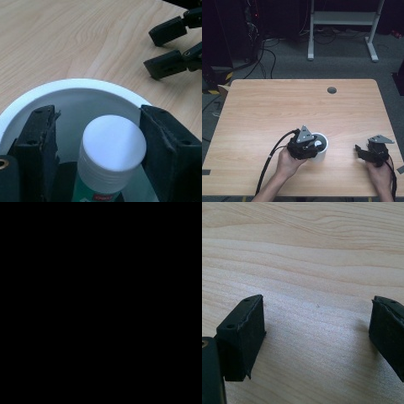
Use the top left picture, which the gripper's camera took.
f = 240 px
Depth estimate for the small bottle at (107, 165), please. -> It's roughly 80 millimetres from the lens.
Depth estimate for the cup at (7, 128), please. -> It's roughly 104 millimetres from the lens.
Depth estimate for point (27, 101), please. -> It's roughly 112 millimetres from the lens.
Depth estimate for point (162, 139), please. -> It's roughly 80 millimetres from the lens.
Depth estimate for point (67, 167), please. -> It's roughly 175 millimetres from the lens.
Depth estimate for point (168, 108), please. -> It's roughly 253 millimetres from the lens.
